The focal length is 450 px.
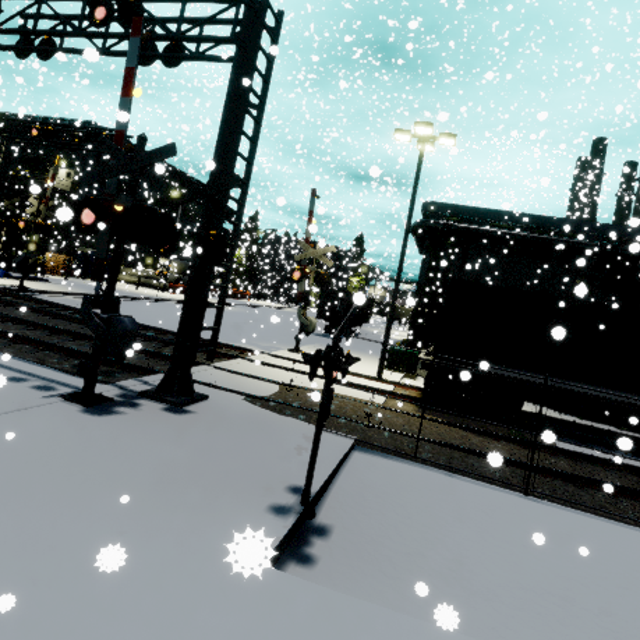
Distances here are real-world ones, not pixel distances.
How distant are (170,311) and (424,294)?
17.3 meters

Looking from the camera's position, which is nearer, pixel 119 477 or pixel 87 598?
pixel 87 598

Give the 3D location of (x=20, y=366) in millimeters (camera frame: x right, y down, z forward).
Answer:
(-7185, 1049, 11056)

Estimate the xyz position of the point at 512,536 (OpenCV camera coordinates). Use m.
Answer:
(2.88, 3.19, 6.94)

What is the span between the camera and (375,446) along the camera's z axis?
30.5 ft

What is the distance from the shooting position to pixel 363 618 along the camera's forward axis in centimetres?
425

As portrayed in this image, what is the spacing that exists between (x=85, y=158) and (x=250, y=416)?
139 feet

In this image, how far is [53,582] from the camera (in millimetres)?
4011

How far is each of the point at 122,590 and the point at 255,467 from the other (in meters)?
3.13

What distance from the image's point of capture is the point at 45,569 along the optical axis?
4.13 meters

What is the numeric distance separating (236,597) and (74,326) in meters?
15.7

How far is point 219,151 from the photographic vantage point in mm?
9418

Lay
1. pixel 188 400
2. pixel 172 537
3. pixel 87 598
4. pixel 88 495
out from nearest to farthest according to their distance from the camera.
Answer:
pixel 87 598, pixel 172 537, pixel 88 495, pixel 188 400

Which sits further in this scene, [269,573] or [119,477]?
[119,477]

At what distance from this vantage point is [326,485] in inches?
290

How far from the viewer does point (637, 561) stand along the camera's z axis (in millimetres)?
6801

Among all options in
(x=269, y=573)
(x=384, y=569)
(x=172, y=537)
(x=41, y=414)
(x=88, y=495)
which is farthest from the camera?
(x=41, y=414)

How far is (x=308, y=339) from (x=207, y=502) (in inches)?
934

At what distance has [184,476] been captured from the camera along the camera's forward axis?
6379mm

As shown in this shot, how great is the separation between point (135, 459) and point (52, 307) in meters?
17.4

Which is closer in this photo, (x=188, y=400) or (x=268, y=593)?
(x=268, y=593)

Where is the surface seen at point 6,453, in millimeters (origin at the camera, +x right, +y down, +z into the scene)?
(-4044, 1693, 6064)

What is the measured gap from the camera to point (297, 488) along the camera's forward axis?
6652mm
